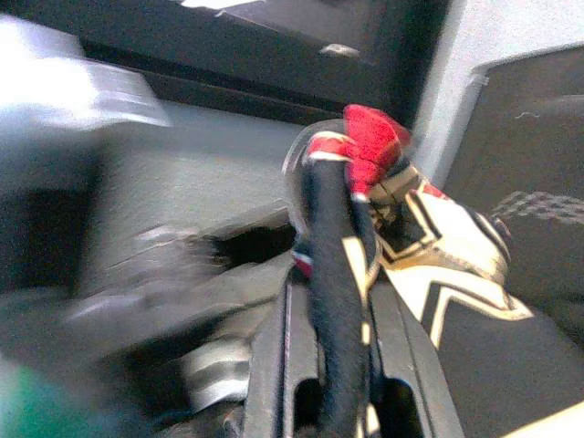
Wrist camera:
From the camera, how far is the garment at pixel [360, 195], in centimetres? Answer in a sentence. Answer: Seen from the camera, the garment at pixel [360, 195] lies at a depth of 8.0 cm.
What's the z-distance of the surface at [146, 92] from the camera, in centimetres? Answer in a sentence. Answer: The estimated depth of the surface at [146, 92] from the camera is 40.9 cm.
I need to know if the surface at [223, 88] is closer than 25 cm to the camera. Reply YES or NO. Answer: NO
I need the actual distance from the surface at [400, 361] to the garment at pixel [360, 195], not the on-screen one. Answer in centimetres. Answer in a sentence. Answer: The distance of the surface at [400, 361] from the garment at pixel [360, 195] is about 3.4 cm.
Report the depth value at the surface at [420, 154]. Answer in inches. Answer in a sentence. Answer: Seen from the camera, the surface at [420, 154] lies at a depth of 25.6 in.
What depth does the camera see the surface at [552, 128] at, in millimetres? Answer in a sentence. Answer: The range from the camera to the surface at [552, 128] is 355 mm.
